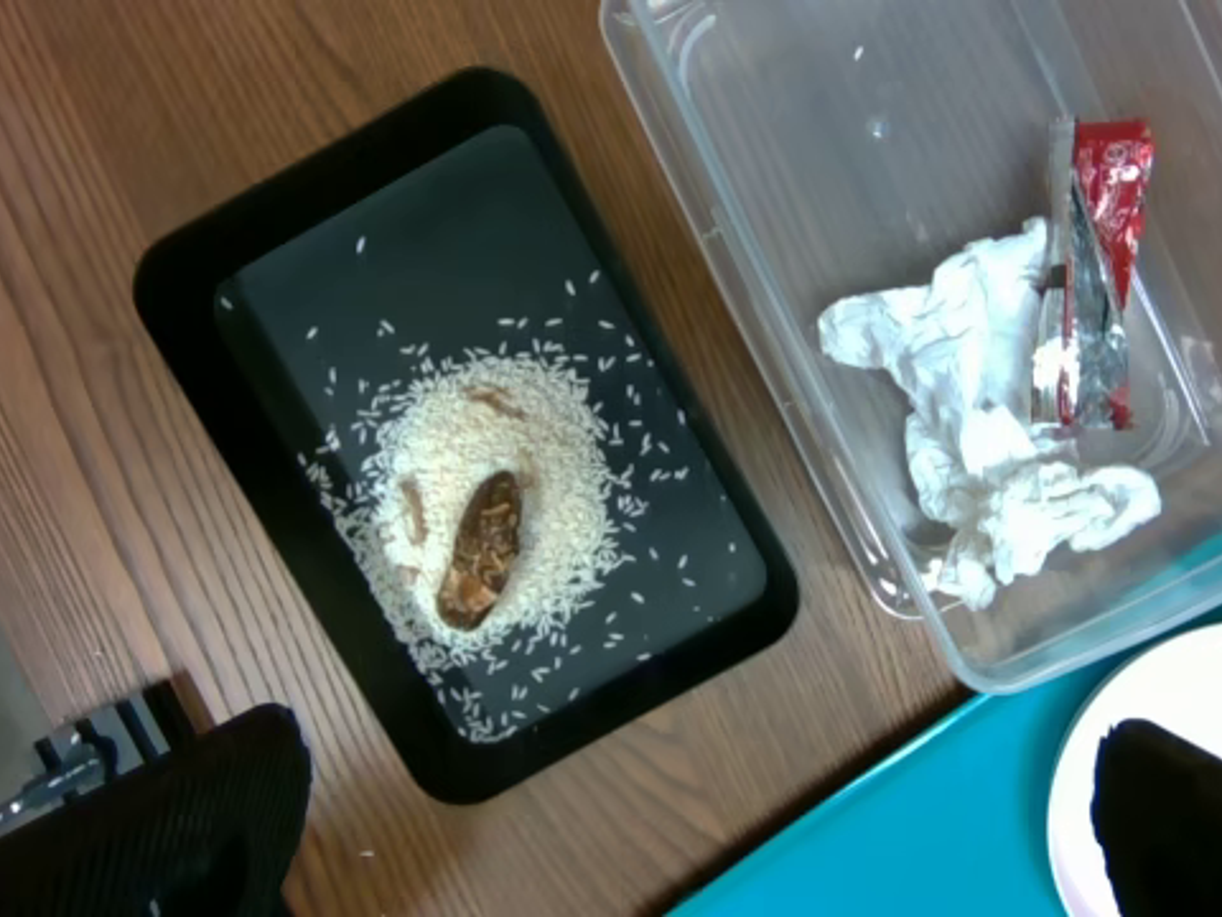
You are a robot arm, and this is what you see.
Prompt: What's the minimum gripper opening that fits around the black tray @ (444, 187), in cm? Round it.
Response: Somewhere near 19 centimetres.

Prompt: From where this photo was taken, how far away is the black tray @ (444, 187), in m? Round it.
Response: Its depth is about 0.37 metres.

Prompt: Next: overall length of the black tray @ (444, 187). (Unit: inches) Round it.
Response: That's around 11 inches.

